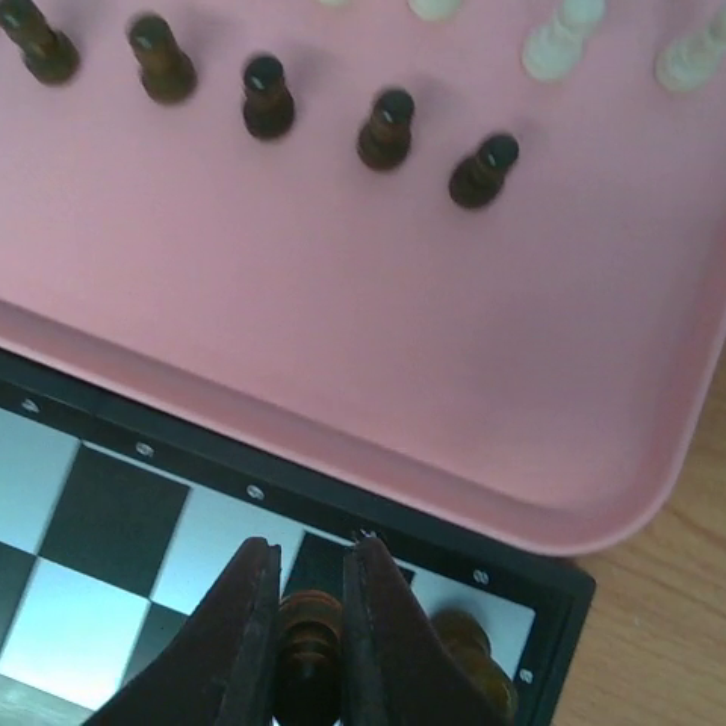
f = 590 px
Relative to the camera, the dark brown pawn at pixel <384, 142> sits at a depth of 16 cm.
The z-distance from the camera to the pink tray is 17 cm.
